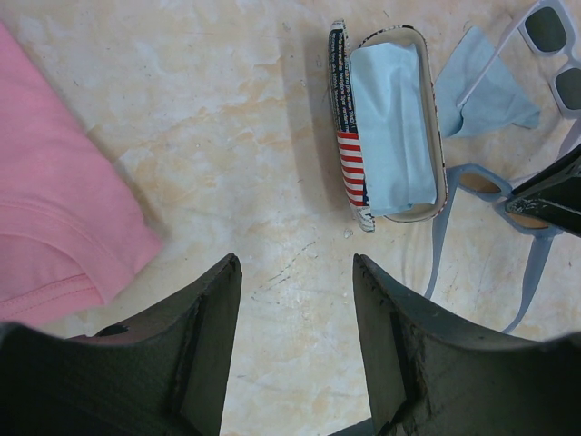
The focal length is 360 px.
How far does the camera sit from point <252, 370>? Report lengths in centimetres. 26.8 cm
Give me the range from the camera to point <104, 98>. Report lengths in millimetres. 232 mm
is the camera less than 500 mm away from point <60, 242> Yep
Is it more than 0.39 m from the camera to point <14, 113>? Nope
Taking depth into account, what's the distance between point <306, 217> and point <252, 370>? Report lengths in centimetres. 12.4 cm
